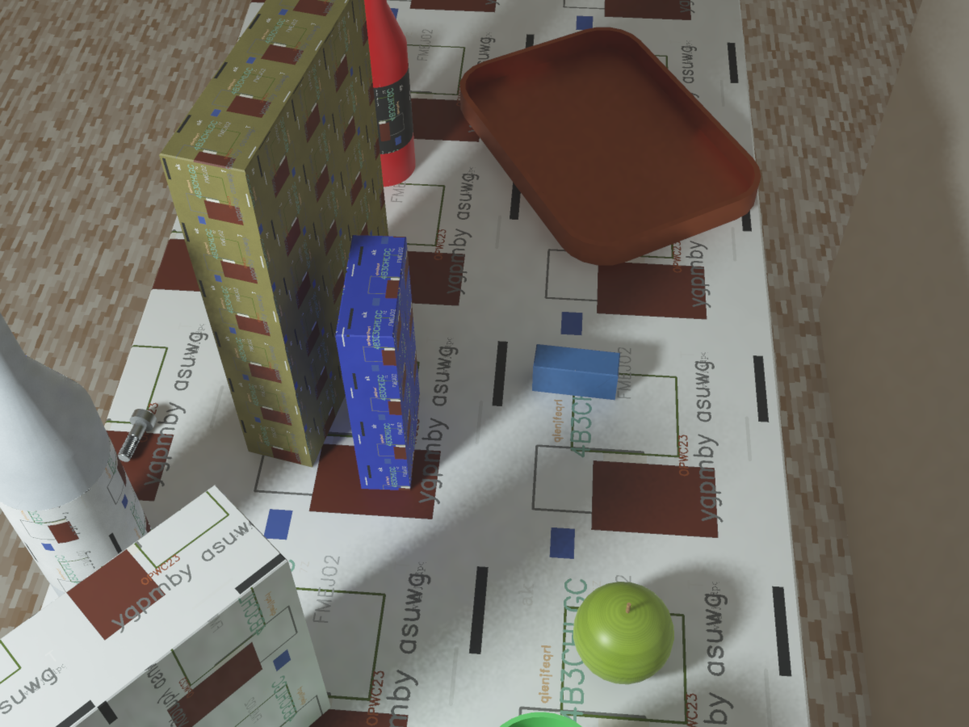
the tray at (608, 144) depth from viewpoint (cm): 110.8
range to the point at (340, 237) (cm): 83.0
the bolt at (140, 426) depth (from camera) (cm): 89.5
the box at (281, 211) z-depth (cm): 71.2
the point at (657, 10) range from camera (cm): 124.7
